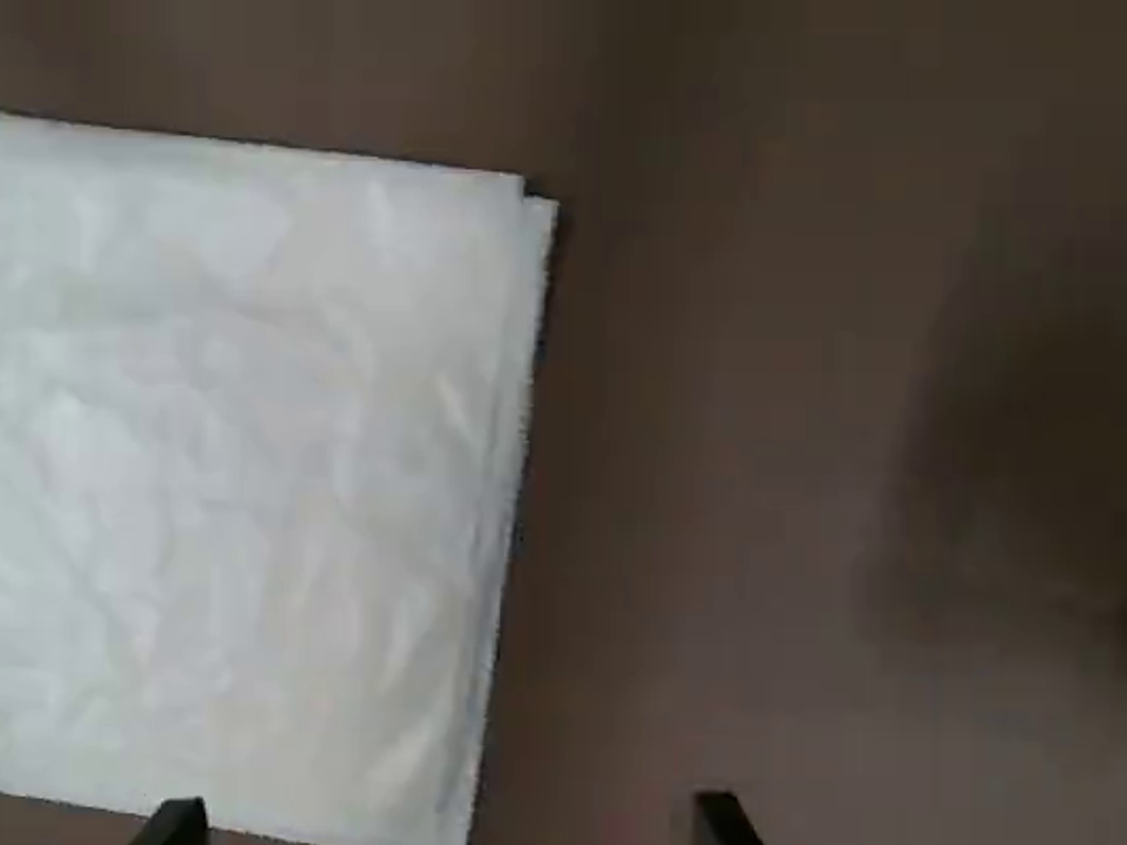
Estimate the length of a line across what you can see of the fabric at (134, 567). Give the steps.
Actual size ≈ 46.5 cm
Endpoints: (104, 804), (189, 141)
Size in the image = sqrt((189 - 104)^2 + (804 - 141)^2) = 668 px
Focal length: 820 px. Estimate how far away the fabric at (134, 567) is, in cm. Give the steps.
Depth = focal length * actual size / size in the image = 820 * 46.5 / 668 = 57.1 cm
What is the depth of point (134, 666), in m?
0.573
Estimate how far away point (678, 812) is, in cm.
56.4
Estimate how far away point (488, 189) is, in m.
0.521
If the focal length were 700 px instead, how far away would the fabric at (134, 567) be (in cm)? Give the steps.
Depth = focal length * actual size / size in the image = 700 * 46.5 / 668 = 48.7 cm
